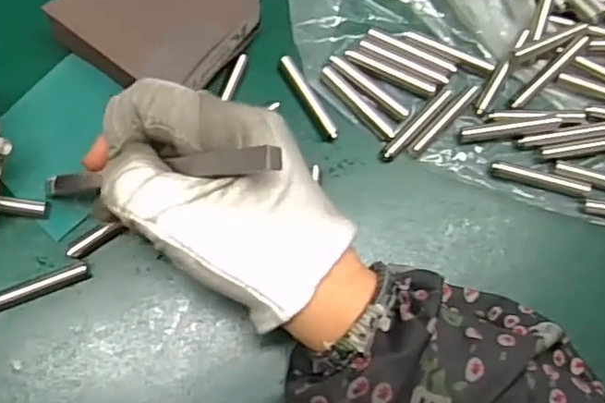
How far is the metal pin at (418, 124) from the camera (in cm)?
30.2
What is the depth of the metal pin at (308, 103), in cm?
30.1
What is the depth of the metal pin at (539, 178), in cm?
29.9
